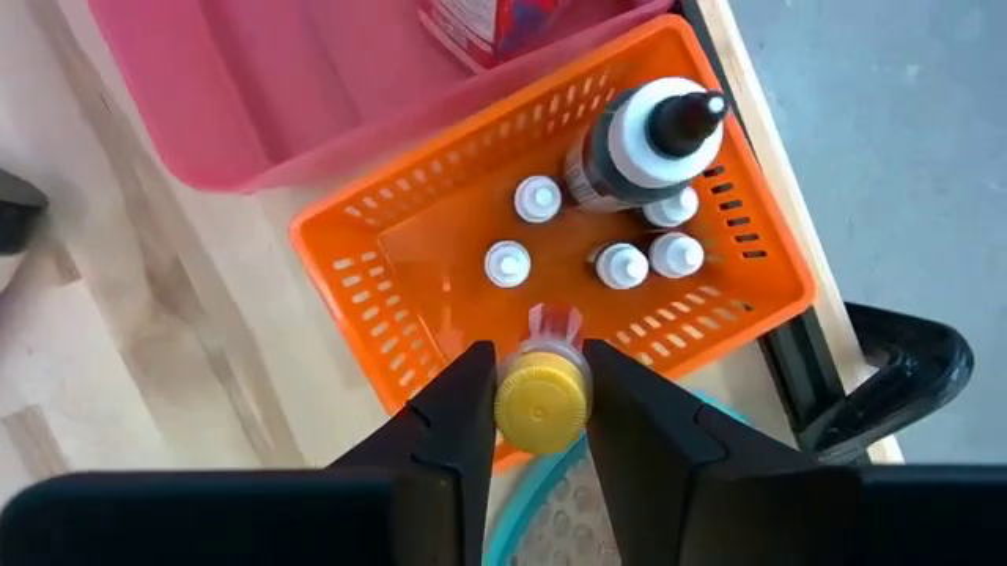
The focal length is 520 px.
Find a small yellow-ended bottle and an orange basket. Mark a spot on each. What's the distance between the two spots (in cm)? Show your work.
Small yellow-ended bottle: at (543, 392), depth ≈ 8.6 cm
Orange basket: at (394, 241), depth ≈ 22.9 cm
Offset in the image plane ≈ 6.6 cm
Depth offset = 22.9 − 8.6 = 14.3 cm
Straight-line distance = √(offset in the image plane² + depth offset²) = √(6.6² + 14.3²) = 15.7 cm
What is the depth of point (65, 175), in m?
0.226
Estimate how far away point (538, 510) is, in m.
0.232
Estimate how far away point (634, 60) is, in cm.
18.3
